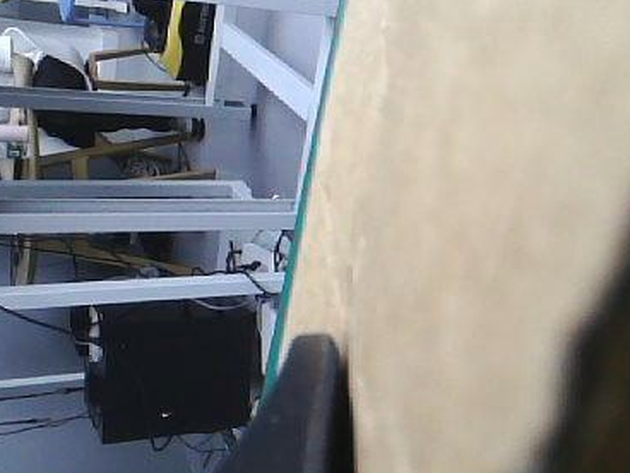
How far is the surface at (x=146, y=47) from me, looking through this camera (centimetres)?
It's 371.9 cm away.
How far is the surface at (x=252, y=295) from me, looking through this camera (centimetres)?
It's 232.2 cm away.
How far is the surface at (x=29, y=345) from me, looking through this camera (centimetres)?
It's 272.0 cm away.
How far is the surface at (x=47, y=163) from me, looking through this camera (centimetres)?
It's 343.7 cm away.
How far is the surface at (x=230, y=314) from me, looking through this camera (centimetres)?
It's 231.9 cm away.
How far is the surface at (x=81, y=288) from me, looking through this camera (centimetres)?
It's 199.5 cm away.
